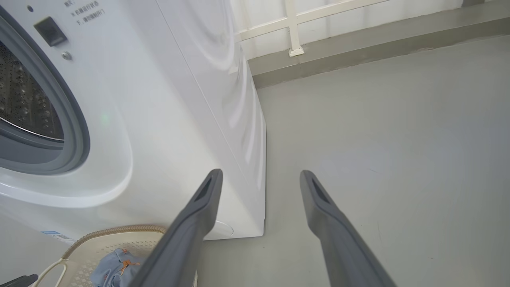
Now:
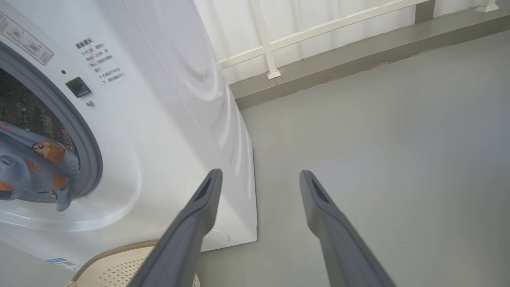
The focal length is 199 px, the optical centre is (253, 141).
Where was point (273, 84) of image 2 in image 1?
[295, 62]
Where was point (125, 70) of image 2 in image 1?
[106, 7]
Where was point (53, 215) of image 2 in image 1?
[41, 188]
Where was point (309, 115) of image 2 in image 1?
[332, 100]
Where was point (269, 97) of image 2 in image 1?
[287, 77]
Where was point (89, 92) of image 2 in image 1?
[65, 40]
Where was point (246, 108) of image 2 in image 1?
[262, 87]
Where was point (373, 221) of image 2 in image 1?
[401, 229]
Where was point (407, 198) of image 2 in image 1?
[444, 207]
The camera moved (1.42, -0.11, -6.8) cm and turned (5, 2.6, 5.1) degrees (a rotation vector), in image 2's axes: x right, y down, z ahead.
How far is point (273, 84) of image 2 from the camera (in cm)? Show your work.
In image 1: (295, 62)
Lens distortion: small
Corrected for the turn = (295, 62) rotated by (-5, -2.6, -5.1) degrees = (278, 79)
Parallax in x = 278 − 273 = 5 px, too small to triangulate
Depth by eye ≈ 101.4 cm
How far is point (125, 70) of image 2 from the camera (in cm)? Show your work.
In image 1: (106, 7)
Lens distortion: too large to triangulate
Depth by eye ≈ 21.6 cm
